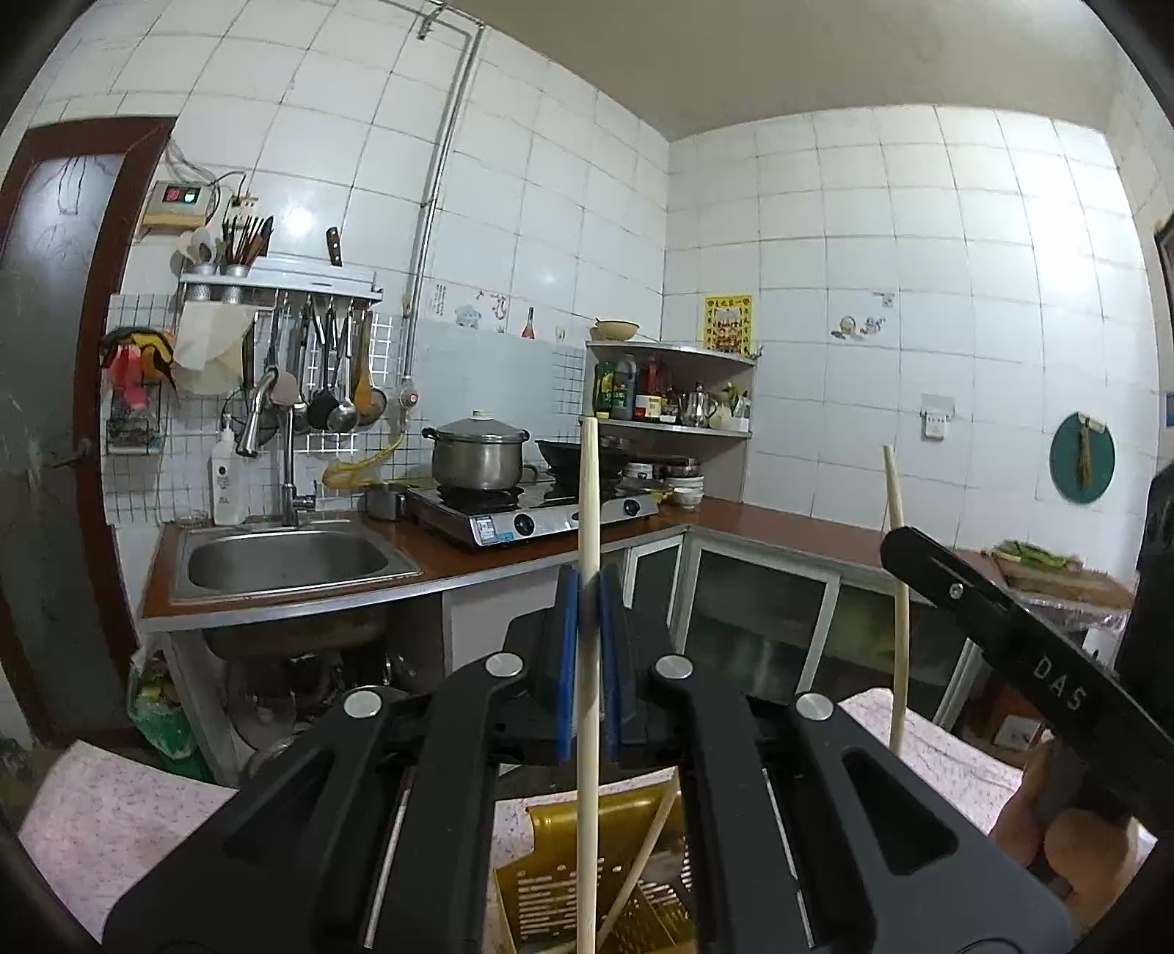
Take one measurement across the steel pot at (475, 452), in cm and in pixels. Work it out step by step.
Physical size ≈ 22.7 cm
Edges: (433, 450), (521, 450)
Size in pixels = 521 - 433 = 88 px
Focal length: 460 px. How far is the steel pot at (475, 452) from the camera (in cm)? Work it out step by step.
Depth = focal length × physical size / size in pixels = 460 × 22.7 / 88 = 118.7 cm
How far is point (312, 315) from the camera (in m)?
0.99
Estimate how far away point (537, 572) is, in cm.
112.1
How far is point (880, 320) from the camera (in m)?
1.49
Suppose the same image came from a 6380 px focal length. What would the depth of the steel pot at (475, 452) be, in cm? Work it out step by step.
Depth = focal length × physical size / size in pixels = 6380 × 22.7 / 88 = 1645.8 cm
